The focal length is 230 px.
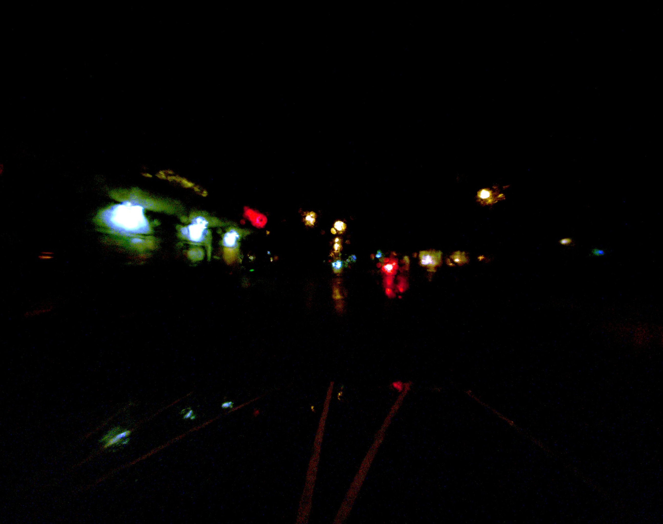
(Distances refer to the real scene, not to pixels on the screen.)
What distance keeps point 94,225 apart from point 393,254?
3509 cm

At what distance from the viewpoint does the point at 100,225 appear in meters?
7.17

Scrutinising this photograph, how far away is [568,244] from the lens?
9.44 m

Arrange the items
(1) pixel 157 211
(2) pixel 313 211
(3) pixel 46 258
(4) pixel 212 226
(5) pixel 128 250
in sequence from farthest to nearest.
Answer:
(2) pixel 313 211
(4) pixel 212 226
(1) pixel 157 211
(5) pixel 128 250
(3) pixel 46 258

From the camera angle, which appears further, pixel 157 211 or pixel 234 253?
pixel 234 253

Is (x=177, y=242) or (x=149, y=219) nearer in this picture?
(x=149, y=219)

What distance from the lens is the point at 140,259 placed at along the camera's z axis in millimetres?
8617

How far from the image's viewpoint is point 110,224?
24.4 feet

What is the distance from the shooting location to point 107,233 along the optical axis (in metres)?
7.42

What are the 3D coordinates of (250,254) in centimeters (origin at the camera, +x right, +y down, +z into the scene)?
(-1881, -227, 5338)

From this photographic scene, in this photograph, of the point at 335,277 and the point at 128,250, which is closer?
the point at 128,250

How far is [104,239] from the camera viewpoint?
7271mm

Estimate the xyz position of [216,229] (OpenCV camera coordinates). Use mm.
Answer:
(-6727, -2014, 13421)

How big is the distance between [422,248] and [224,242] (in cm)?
2575

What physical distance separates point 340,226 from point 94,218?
43788mm

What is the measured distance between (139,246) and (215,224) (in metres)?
3.83

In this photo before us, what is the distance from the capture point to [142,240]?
28.5ft

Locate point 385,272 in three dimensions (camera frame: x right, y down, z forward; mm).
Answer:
(5893, 912, 25808)

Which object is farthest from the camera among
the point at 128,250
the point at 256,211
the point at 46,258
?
the point at 256,211

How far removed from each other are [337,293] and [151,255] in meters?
8.03

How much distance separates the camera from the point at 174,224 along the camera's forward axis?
1046 centimetres

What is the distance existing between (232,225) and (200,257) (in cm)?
240

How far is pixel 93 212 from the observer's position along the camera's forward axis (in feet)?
22.8
